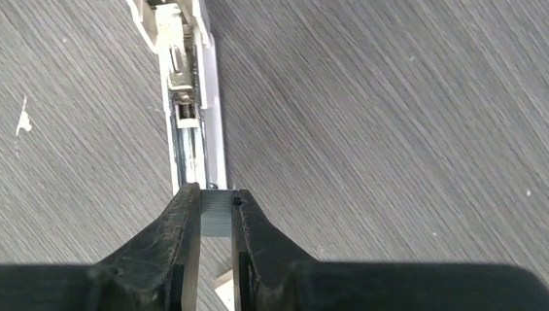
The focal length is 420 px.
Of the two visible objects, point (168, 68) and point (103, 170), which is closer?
point (168, 68)

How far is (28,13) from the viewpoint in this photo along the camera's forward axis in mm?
217

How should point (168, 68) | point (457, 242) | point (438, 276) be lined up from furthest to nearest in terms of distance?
point (457, 242) > point (168, 68) > point (438, 276)

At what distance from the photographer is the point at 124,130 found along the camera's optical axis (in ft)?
0.751

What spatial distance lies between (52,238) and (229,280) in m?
0.109

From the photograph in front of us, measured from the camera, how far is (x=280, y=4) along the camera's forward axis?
221mm

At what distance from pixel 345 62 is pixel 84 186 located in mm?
162

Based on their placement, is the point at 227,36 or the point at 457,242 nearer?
the point at 227,36

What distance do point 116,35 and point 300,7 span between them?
0.101 m

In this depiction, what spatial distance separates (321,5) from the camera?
0.222m

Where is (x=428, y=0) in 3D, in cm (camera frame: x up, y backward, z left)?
(7.9, -22.3, -7.8)

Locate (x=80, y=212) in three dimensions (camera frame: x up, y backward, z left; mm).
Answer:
(-34, -236, 114)

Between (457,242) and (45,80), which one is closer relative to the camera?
(45,80)

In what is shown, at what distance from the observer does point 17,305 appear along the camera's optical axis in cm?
3.0

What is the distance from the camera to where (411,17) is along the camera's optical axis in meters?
0.224

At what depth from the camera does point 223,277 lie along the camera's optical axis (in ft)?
0.790

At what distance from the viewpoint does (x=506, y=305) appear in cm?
3.5

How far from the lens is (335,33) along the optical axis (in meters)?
0.224

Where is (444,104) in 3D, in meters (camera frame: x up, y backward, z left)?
(0.027, -0.233, -0.089)

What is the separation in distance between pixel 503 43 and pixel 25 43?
25.6 centimetres

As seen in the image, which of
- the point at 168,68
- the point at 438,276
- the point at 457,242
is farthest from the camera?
the point at 457,242

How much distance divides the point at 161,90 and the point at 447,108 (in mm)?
153

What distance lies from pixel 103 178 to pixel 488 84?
0.215 m
